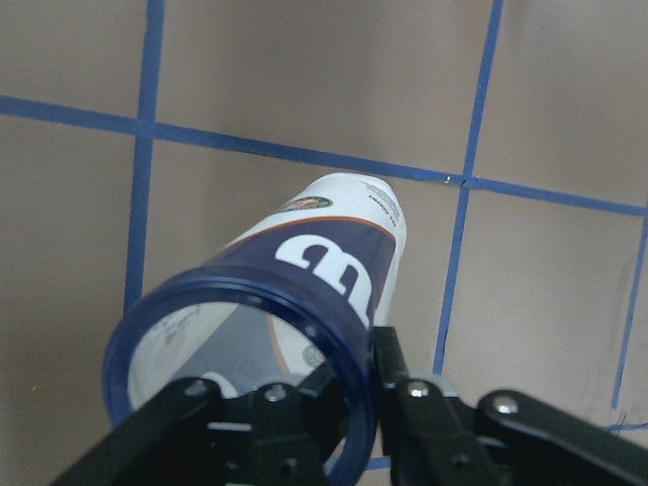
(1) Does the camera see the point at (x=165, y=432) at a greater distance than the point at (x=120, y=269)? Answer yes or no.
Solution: No.
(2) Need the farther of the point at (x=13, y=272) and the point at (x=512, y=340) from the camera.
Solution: The point at (x=512, y=340).
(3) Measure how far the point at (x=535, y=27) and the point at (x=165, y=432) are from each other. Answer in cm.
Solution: 42.0 centimetres.
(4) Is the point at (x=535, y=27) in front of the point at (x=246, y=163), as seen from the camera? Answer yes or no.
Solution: No.
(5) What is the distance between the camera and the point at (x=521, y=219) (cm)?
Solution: 41.6 centimetres.
